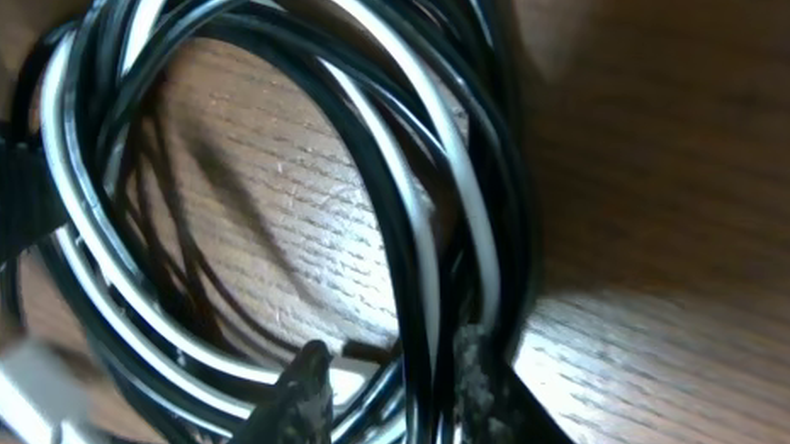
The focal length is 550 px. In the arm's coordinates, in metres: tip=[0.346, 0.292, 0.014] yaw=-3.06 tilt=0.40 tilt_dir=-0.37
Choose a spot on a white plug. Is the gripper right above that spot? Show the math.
White plug: pixel (12, 385)
Spot straight below the gripper: (399, 366)
Offset right in the image ≈ -0.116 m
Offset up in the image ≈ -0.035 m
Image right, in the arm's axes = (cos(yaw), sin(yaw)) = (cos(-3.06), sin(-3.06)) = (-0.997, -0.082)
Image up, in the arm's axes = (-sin(yaw), cos(yaw)) = (0.082, -0.997)
Move = offset right · image right + offset up · image up = -0.116 · (-0.997, -0.082) + (-0.035) · (0.082, -0.997) = (0.113, 0.044) m
Target = tip + move = (0.346, 0.292) + (0.113, 0.044) = (0.459, 0.336) m
Length of the move = √(0.113² + 0.044²) = 0.121 m
Lined up (within 0.02 m)? 0.121 ≥ 0.02, so no
